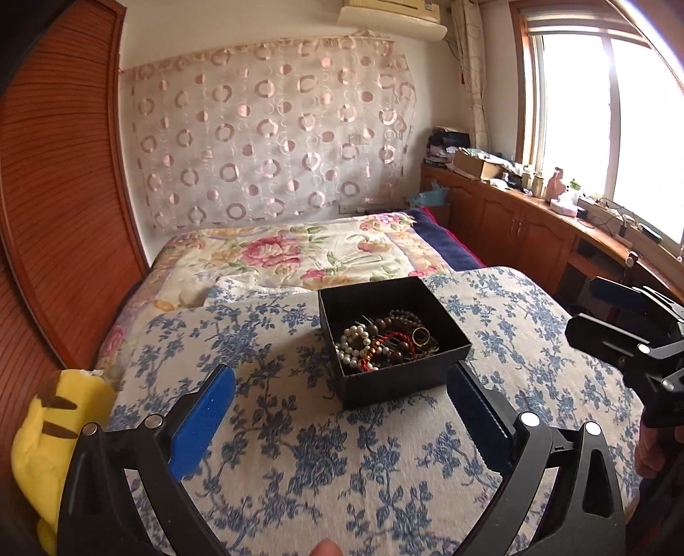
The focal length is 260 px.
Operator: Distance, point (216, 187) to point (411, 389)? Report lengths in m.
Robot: About 2.042 metres
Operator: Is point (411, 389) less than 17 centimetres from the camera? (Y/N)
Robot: N
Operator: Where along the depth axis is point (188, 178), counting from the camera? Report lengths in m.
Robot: About 1.639 metres
